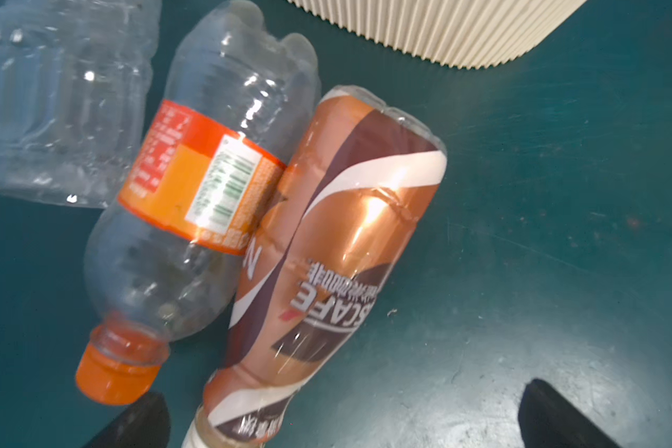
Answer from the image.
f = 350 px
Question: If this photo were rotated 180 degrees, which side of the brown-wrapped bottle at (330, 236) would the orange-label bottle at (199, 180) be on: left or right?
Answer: right

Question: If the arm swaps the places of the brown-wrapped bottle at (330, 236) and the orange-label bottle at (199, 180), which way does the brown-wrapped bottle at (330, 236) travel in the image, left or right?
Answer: left

